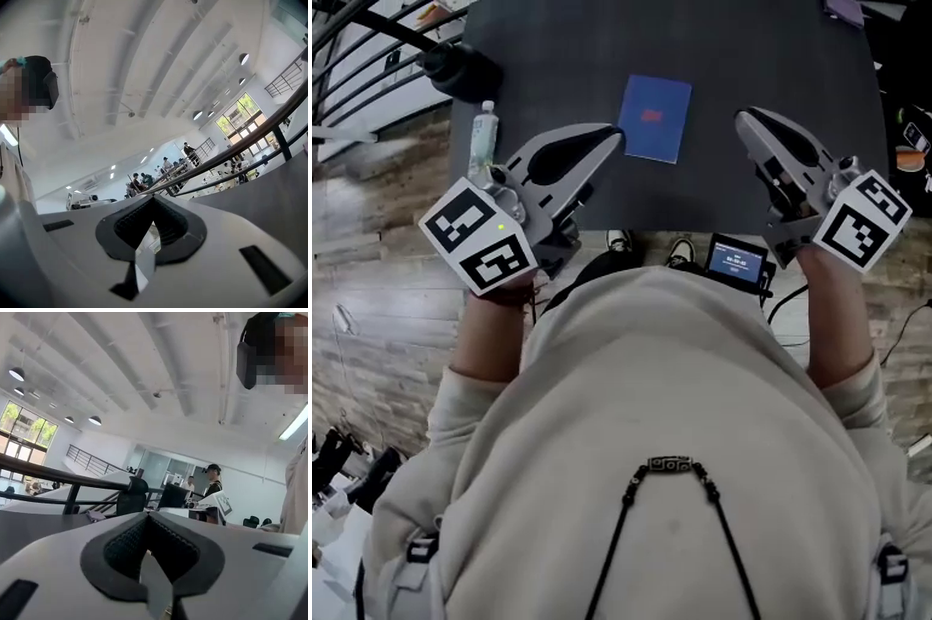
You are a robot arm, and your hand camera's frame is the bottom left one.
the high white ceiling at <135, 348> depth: 1.984 m
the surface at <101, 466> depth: 4.980 m
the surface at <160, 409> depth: 4.209 m
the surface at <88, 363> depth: 2.657 m
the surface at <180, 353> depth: 1.779 m
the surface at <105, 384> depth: 3.635 m
